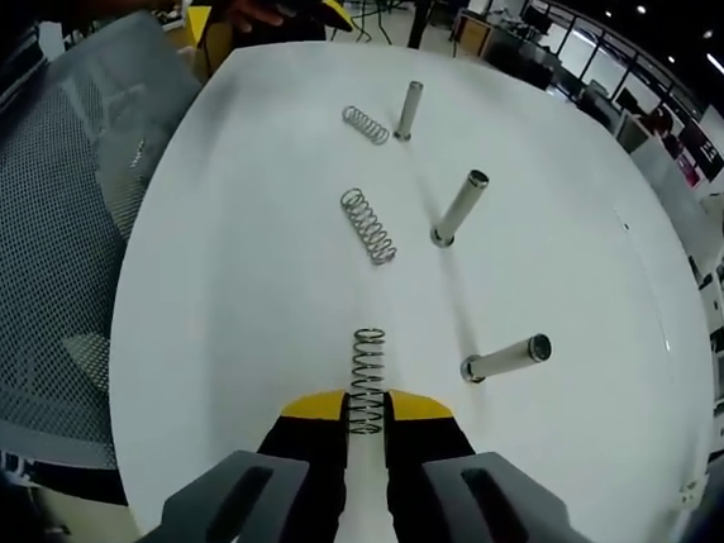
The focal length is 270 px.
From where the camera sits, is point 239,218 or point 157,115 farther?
point 157,115

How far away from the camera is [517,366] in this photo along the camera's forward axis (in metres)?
0.095

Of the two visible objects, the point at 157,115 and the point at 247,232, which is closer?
the point at 247,232

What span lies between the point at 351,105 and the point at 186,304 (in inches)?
9.72

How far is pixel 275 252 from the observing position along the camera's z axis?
0.496 feet

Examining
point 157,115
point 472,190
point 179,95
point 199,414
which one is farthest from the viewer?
point 179,95

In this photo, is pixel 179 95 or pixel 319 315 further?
pixel 179 95

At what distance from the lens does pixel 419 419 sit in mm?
79

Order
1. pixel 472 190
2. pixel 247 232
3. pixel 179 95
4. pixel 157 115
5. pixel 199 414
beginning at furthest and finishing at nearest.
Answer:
pixel 179 95 → pixel 157 115 → pixel 247 232 → pixel 472 190 → pixel 199 414

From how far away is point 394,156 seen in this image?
210 mm

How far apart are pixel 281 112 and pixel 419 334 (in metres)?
0.243

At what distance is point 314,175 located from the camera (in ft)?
0.612

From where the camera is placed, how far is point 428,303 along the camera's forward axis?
0.490 ft

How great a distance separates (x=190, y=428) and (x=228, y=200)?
146mm

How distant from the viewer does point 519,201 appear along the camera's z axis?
0.691 ft

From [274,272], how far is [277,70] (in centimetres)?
33.6

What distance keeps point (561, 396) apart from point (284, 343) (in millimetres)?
181

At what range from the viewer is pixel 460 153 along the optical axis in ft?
0.753

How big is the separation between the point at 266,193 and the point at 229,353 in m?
0.110

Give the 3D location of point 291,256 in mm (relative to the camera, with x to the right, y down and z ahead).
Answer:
(-41, -9, 152)

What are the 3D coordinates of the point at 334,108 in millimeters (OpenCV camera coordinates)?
(-27, -171, 242)

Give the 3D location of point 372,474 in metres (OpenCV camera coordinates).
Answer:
(0.006, 0.096, 0.101)

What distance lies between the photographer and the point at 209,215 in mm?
159
